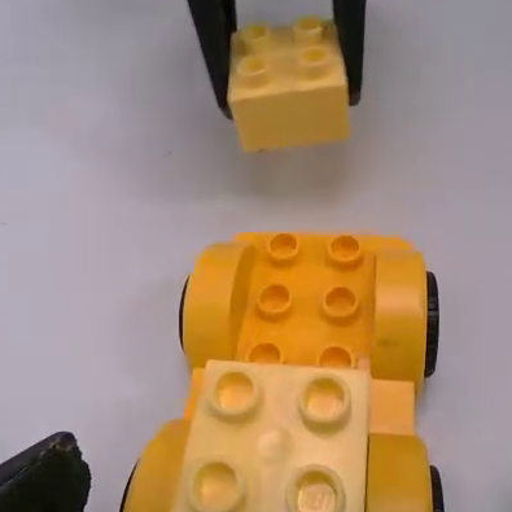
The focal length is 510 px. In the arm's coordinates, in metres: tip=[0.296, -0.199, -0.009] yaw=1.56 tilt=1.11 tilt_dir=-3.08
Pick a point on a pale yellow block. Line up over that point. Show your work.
Pale yellow block: at (274, 469)
Going straight down, the gripper lands at: (311, 462)
Offset right in the image ~ -0.006 m
Offset up in the image ~ -0.003 m
Image right, in the arm's axes = (cos(yaw), sin(yaw)) = (cos(1.56), sin(1.56)) = (0.011, 1.000)
Image up, in the arm's axes = (-sin(yaw), cos(yaw)) = (-1.000, 0.011)
Move = offset right * image right + offset up * image up = -0.006 * (0.011, 1.000) + (-0.003) * (-1.000, 0.011) = (0.003, -0.006) m
Goal = tip + move = (0.296, -0.199) + (0.003, -0.006) = (0.299, -0.205) m
Length of the move = sqrt(0.003**2 + (-0.006)**2) = 0.007 m
Lined up before the move (within 0.02 m)? 0.007 < 0.02, so yes
